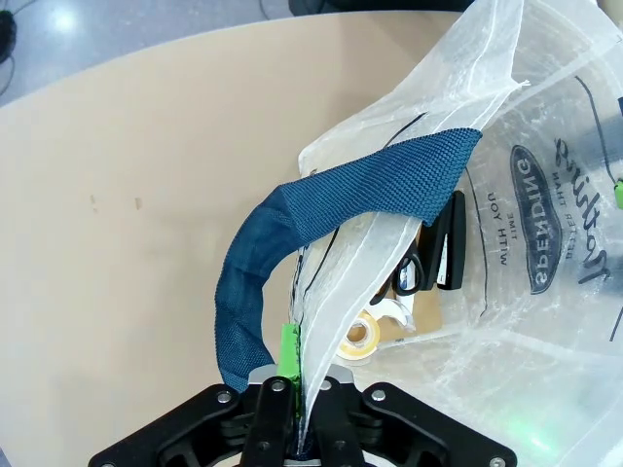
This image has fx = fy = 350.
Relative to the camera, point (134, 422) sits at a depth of 35 centimeters.
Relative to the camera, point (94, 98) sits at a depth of 35 centimeters.
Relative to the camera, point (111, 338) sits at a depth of 35 centimeters.
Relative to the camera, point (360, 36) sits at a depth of 40 centimeters.
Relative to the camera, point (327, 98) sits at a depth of 40 centimeters.
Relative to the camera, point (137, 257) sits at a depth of 36 centimeters.
